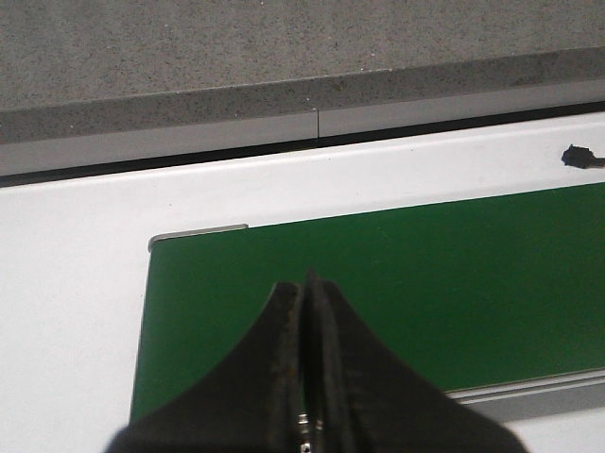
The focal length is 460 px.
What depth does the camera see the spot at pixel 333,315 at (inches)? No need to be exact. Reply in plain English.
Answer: The spot at pixel 333,315 lies at roughly 4 inches from the camera.
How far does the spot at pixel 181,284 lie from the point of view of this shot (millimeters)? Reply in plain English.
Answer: The spot at pixel 181,284 is at a depth of 340 millimeters.
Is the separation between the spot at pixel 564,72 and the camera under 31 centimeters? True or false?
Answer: False.
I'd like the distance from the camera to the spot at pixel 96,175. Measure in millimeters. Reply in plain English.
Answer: In this image, the depth of the spot at pixel 96,175 is roughly 534 millimeters.
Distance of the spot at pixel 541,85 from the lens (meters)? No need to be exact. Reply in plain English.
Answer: The spot at pixel 541,85 appears at a camera distance of 0.52 meters.
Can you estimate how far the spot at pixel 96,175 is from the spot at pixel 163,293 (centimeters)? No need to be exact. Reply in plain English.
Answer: Measured point to point, the spot at pixel 163,293 and the spot at pixel 96,175 are 26 centimeters apart.
